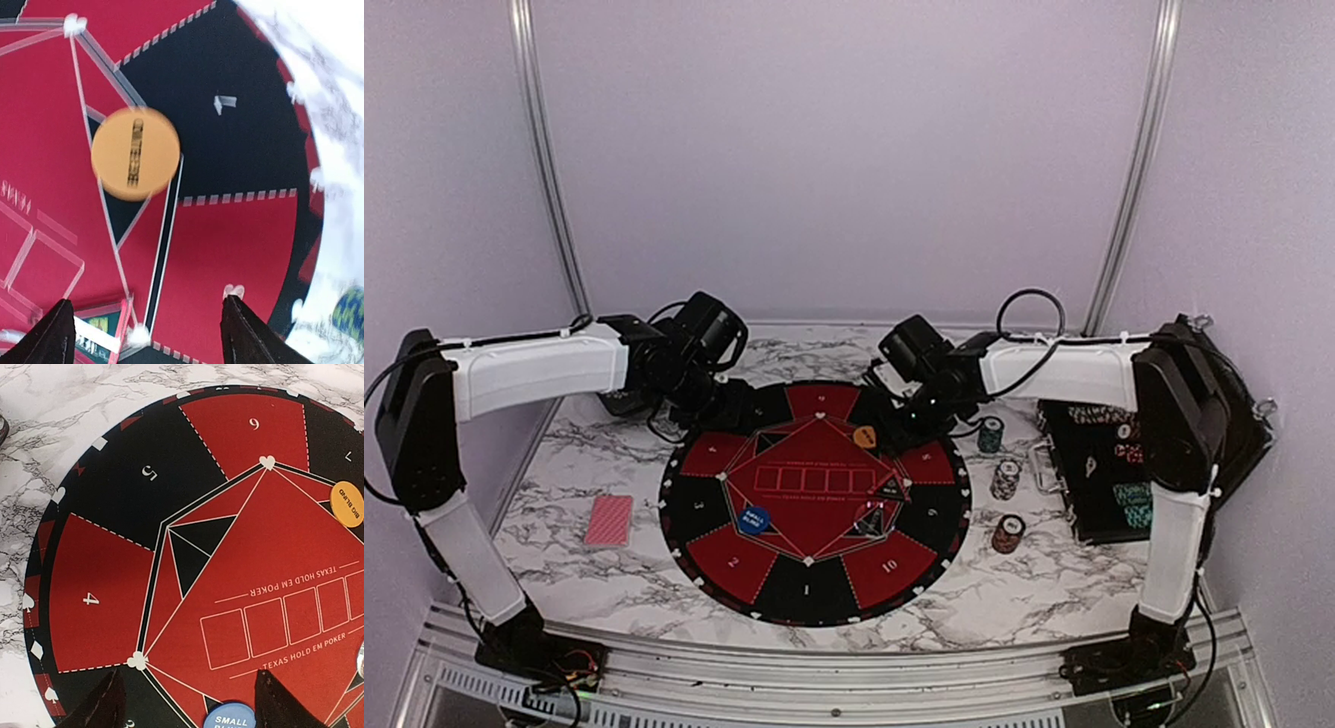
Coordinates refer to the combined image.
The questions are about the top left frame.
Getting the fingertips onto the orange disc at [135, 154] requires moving 0.01 m to the left, 0.04 m up and 0.07 m forward.
